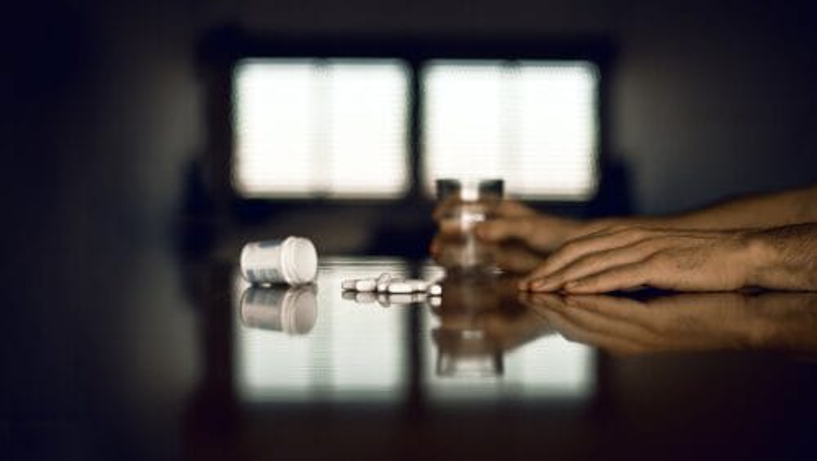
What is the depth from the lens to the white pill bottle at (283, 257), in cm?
126.8
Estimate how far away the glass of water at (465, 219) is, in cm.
142.2
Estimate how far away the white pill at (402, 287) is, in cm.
118.9
